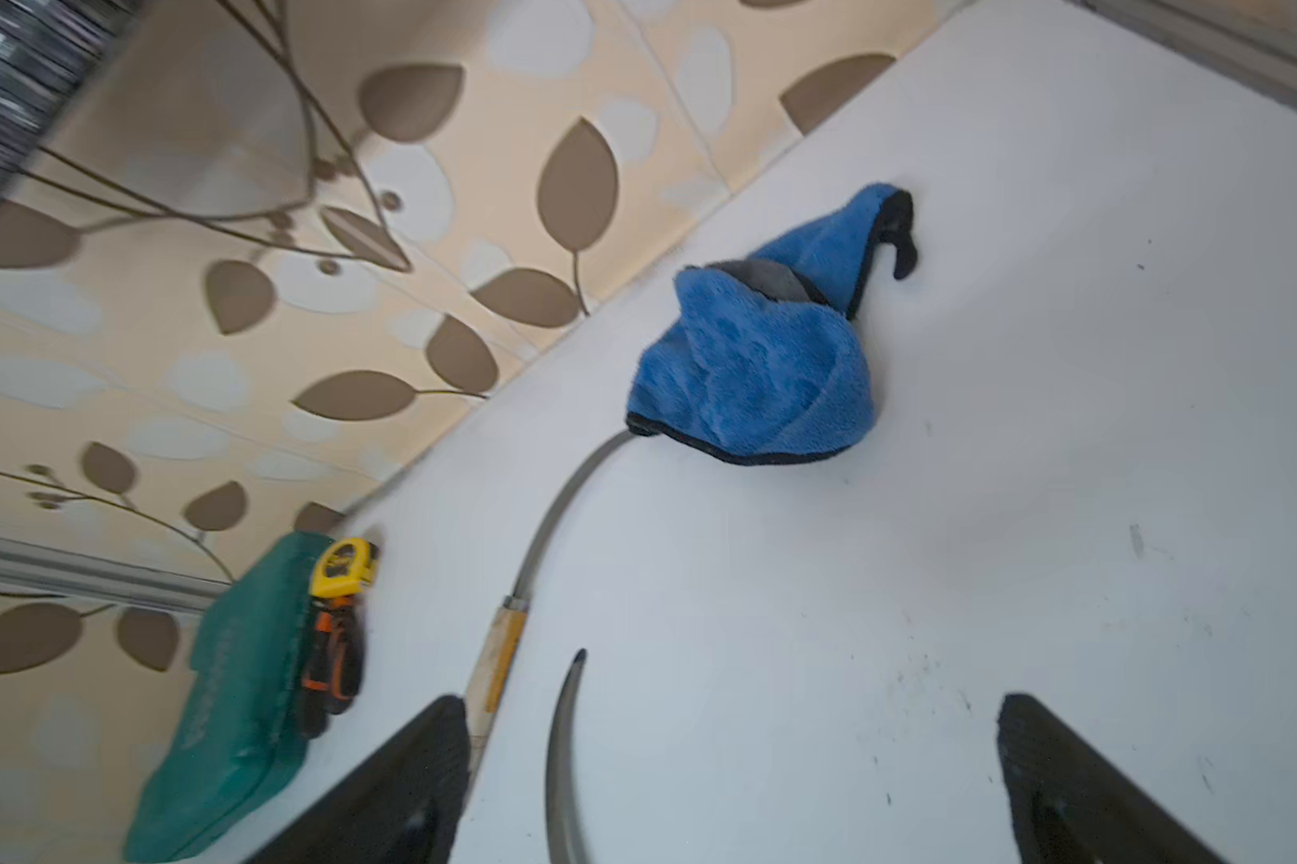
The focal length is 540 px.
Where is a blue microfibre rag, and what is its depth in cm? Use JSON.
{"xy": [750, 385], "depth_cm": 34.6}
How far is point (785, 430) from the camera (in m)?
0.32
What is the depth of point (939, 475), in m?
0.28
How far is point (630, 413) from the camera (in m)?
0.40
